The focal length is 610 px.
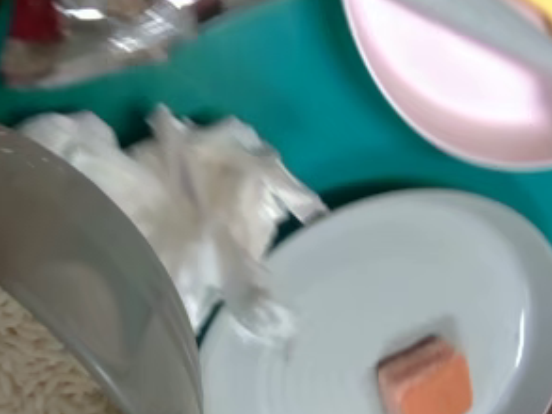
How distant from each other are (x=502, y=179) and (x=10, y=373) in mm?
239

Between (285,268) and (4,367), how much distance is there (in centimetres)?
16.6

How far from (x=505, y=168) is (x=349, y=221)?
6.6 cm

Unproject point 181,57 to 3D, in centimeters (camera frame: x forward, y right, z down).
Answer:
(22.6, -3.5, -5.4)

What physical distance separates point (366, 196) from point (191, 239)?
3.90 inches

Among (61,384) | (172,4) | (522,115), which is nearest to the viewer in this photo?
(61,384)

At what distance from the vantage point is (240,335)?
265 mm

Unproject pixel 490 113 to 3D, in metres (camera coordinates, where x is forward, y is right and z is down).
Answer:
(0.267, 0.087, -0.037)

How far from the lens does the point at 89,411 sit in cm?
10.5

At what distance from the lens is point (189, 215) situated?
197 millimetres

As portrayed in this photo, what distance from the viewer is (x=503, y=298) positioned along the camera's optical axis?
304 mm

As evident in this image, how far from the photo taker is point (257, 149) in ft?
0.739

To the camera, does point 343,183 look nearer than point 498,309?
Yes

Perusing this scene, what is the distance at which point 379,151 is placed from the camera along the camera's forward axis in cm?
26.4

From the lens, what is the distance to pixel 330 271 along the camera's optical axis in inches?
10.63

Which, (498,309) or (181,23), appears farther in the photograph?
(498,309)

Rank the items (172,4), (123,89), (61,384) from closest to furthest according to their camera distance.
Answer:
(61,384)
(172,4)
(123,89)

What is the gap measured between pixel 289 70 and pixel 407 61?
0.151 ft

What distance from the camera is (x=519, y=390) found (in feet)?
1.051

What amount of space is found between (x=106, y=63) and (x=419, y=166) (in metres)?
0.143

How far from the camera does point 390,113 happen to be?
25.9cm

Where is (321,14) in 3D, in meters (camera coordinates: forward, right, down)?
(0.237, 0.016, -0.071)

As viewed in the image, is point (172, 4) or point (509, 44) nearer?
point (172, 4)
